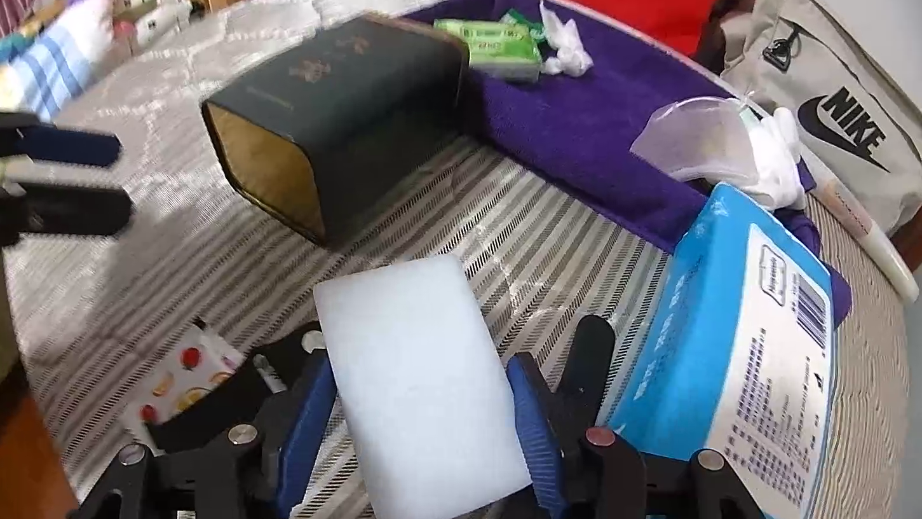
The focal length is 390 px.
1. What's the actual width across the white sponge block? Measure in cm.
4.9 centimeters
